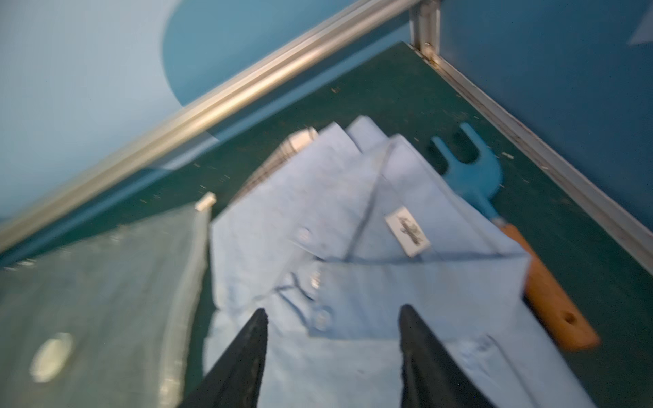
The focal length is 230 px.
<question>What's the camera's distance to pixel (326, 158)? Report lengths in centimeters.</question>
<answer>Close to 23.6 cm.</answer>
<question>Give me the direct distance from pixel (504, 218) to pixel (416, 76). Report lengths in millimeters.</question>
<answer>It's about 214 mm.</answer>
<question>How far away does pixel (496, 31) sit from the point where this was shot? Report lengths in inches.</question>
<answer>That's 9.3 in.</answer>
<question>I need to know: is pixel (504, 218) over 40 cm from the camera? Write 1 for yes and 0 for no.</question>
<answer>0</answer>
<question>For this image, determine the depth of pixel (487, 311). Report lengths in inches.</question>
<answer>Close to 5.2 in.</answer>
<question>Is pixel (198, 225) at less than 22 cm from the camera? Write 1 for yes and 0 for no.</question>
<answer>0</answer>
